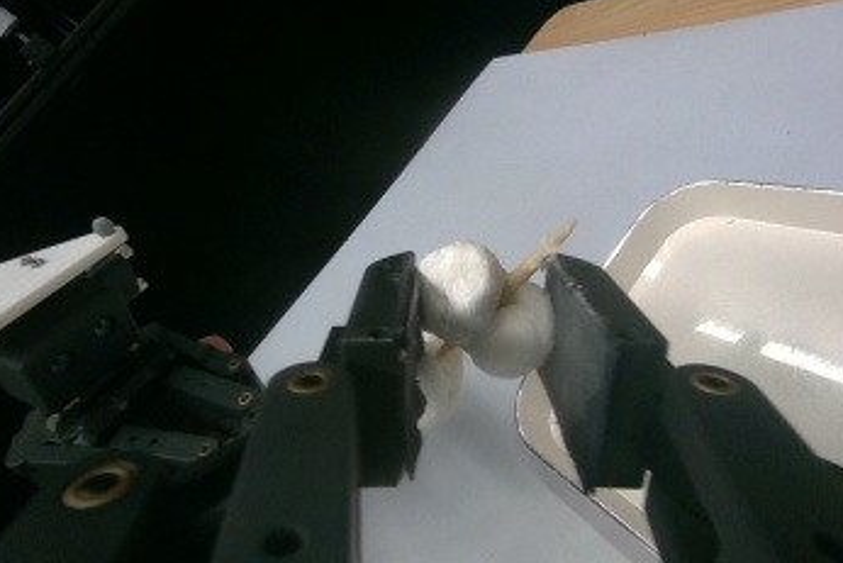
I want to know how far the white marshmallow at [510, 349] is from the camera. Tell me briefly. It's about 0.10 meters away.
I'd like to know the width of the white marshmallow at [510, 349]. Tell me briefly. It's about 0.01 meters across.
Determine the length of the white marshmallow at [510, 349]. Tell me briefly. 0.02 meters.
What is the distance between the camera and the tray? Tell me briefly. Depth: 0.21 meters.
